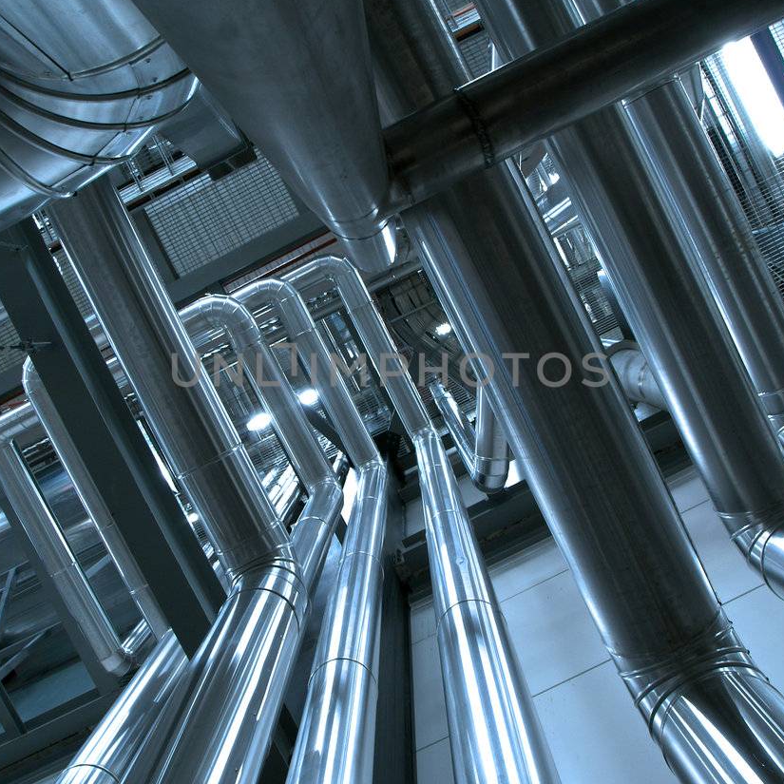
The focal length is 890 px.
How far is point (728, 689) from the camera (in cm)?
146.8
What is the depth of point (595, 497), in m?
1.47
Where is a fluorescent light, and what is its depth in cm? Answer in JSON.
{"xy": [758, 96], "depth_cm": 481.8}
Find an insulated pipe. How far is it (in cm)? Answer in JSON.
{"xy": [487, 701], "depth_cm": 195.4}
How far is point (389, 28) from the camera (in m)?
1.44
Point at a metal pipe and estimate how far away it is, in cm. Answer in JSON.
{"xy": [168, 377], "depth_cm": 261.8}
